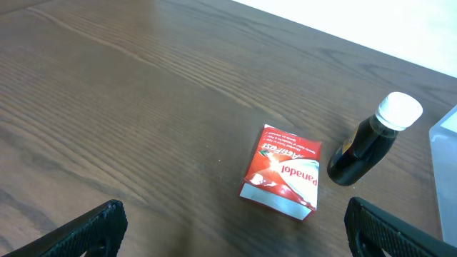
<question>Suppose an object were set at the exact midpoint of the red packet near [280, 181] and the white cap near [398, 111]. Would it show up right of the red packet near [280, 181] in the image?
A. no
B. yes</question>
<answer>B</answer>
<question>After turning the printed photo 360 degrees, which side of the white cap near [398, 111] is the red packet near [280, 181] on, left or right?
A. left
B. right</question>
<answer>A</answer>
